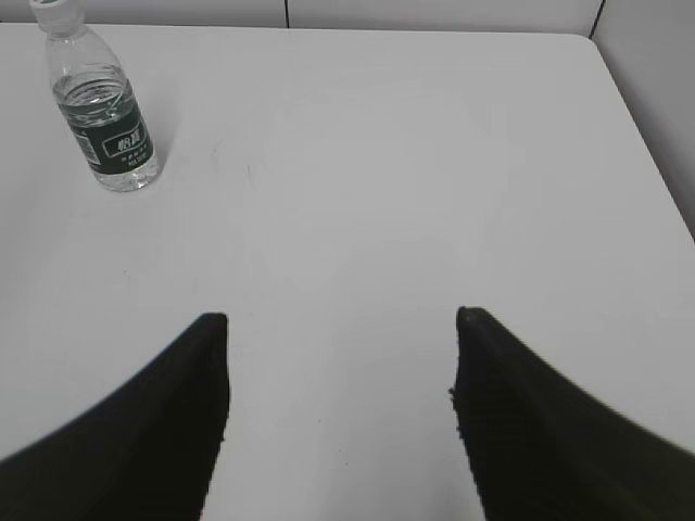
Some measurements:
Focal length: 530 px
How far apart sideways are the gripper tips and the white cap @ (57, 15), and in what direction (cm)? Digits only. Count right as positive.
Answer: -19.4
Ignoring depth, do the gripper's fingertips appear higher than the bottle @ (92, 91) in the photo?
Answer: no
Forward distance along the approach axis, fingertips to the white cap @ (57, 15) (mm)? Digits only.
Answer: 311
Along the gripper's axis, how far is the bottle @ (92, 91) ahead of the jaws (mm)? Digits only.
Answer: 321
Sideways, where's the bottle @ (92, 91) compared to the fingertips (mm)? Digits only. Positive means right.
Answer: -184
